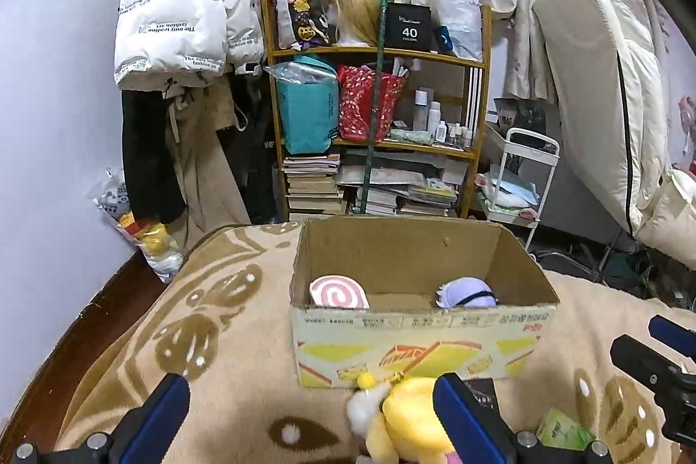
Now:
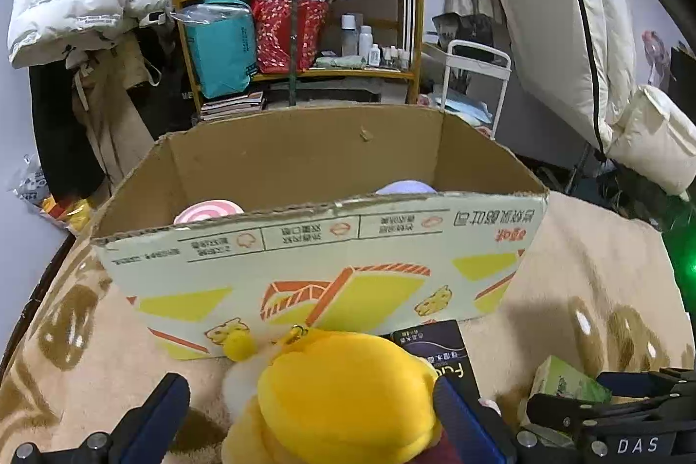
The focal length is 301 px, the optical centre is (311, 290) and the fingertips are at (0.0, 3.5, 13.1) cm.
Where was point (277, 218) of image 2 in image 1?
[413, 313]
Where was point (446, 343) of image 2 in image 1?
[484, 391]
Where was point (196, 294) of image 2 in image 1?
[347, 347]
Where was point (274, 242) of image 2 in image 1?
[407, 325]
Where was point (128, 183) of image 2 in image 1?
[296, 263]
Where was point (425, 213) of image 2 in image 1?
[485, 316]
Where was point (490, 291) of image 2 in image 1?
[515, 361]
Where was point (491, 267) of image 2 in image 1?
[518, 346]
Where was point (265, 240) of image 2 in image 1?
[403, 323]
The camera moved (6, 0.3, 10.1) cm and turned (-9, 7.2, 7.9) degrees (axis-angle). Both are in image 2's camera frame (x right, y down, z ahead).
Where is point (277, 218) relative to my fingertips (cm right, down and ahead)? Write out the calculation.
In image 1: (413, 313)
Lens distortion: too large to triangulate
Estimated depth ≈ 11.4 cm
Right of the camera = (x - centre x) × depth / focal length = (277 - 311) × 11.4 / 301 = -1.3 cm
Down from the camera = (y - centre y) × depth / focal length = (218 - 290) × 11.4 / 301 = -2.7 cm
From the fingertips = (right, down, depth) - fingertips = (-1.3, -2.7, 11.4) - (0.0, 3.5, 13.1) = (-1.3, -6.2, -1.7) cm
Would closing now pinch that exact spot? no
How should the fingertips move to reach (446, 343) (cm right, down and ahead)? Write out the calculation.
In image 1: (484, 391)
Lens distortion: too large to triangulate
Estimated depth ≈ 17.4 cm
Right of the camera ≈ 8.5 cm
Down from the camera ≈ 3.3 cm
From the fingertips = (right, down, depth) - fingertips = (8.5, 3.3, 17.4) - (0.0, 3.5, 13.1) = (8.5, -0.2, 4.3) cm
Would closing now pinch that exact spot? no
